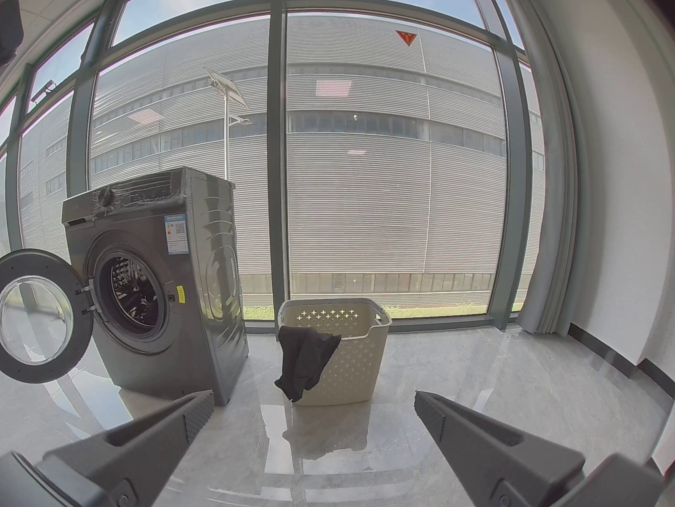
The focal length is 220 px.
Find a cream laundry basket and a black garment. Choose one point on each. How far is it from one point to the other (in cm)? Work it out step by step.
Cream laundry basket: pixel (348, 379), depth ≈ 73.3 cm
Black garment: pixel (309, 350), depth ≈ 62.9 cm
Gap in the image plane ≈ 20.0 cm
Depth gap = 73.3 - 62.9 = 10.4 cm
Straight-line distance = √(gap in the image plane² + depth gap²) = √(20.0² + 10.4²) = 22.5 cm
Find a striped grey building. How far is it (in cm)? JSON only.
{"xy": [396, 129], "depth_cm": 97.7}
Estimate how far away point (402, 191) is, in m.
1.086
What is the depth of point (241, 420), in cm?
70.6
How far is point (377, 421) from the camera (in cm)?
69.4
